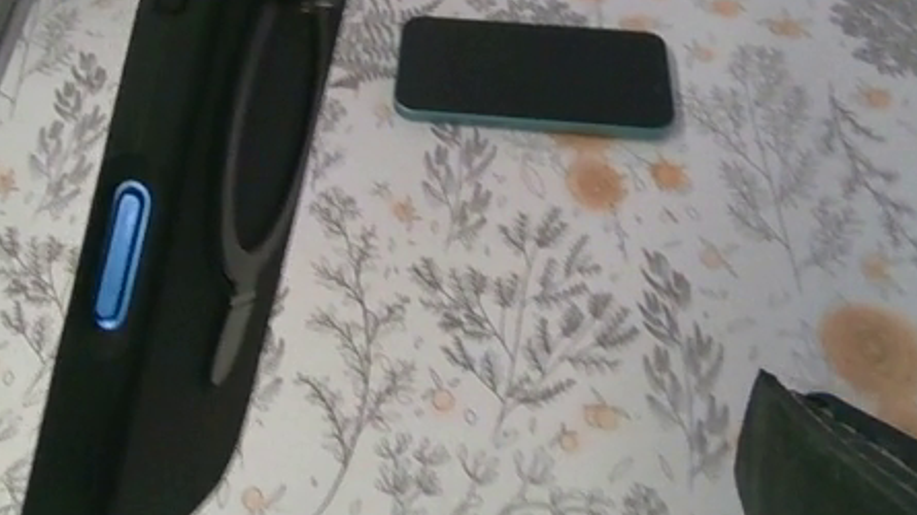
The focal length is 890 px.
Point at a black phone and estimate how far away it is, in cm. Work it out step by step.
Position in the image: (491, 73)
Edges: (398, 67), (673, 88)
Size in pixels = sqrt((673 - 398)^2 + (88 - 67)^2) = 276 px
Actual size: about 14.7 cm
Distance = focal length * actual size / size in pixels = 890 * 14.7 / 276 = 47.4 cm
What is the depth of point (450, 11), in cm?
51.7
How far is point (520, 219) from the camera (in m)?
0.43
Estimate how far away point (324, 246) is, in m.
0.43
